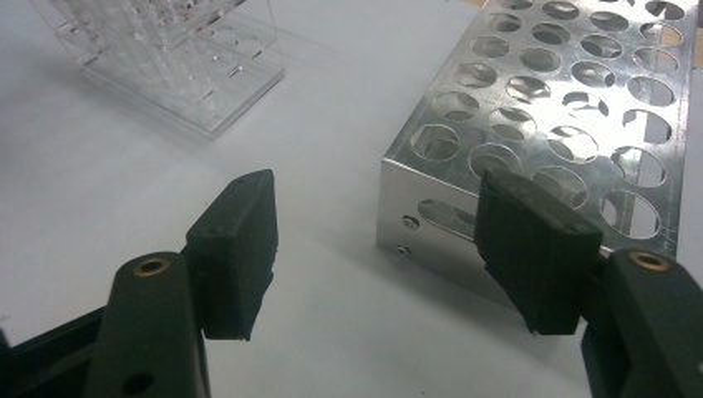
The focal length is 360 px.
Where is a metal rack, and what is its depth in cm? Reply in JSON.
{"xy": [566, 125], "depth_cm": 14.5}
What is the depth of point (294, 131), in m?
0.25
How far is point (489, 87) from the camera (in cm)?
15.8
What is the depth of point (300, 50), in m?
0.30
